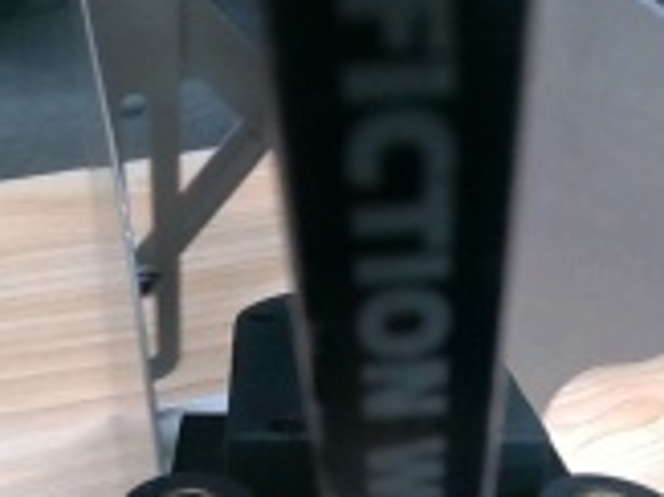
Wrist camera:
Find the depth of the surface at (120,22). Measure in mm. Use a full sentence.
Relative to the camera, the surface at (120,22) sits at a depth of 189 mm.
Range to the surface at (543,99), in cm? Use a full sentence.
The surface at (543,99) is at a depth of 21 cm.
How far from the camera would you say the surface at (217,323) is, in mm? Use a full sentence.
From the viewpoint of this photo, the surface at (217,323) is 315 mm away.
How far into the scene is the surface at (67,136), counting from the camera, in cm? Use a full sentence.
The z-distance from the camera to the surface at (67,136) is 147 cm.
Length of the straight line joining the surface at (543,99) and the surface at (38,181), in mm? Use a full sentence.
The 3D distance between the surface at (543,99) and the surface at (38,181) comes to 227 mm.
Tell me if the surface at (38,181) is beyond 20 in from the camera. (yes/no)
No
